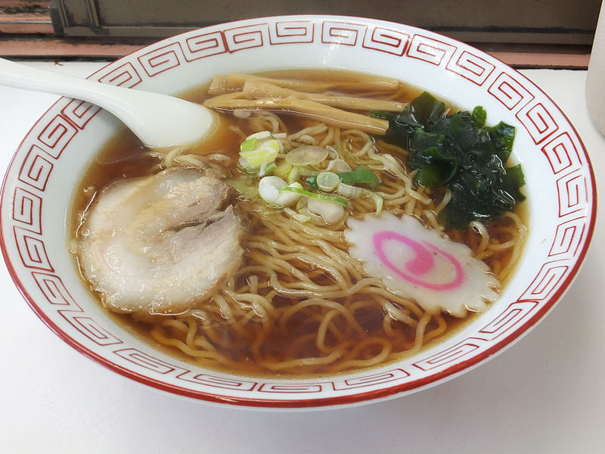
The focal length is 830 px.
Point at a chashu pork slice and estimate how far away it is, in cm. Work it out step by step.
Pixel: (160, 241)
Edge pixels: (83, 272), (234, 213)
Span in the image = sqrt((234 - 83)^2 + (272 - 213)^2) = 162 px
Real span ≈ 5.8 cm
Depth = focal length * real span / span in the image = 830 * 5.8 / 162 = 29.7 cm
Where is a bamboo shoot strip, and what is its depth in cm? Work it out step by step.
Pixel: (300, 110)
Edge pixels: (206, 99), (388, 125)
Span in the image = sqrt((388 - 206)^2 + (125 - 99)^2) = 184 px
Real span ≈ 7.8 cm
Depth = focal length * real span / span in the image = 830 * 7.8 / 184 = 35.2 cm
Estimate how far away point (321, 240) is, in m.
0.309
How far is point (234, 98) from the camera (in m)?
0.357
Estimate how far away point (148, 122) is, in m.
0.328
